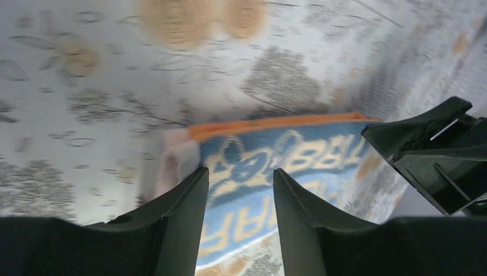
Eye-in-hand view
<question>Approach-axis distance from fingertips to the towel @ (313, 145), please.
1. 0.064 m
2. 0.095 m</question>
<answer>1</answer>
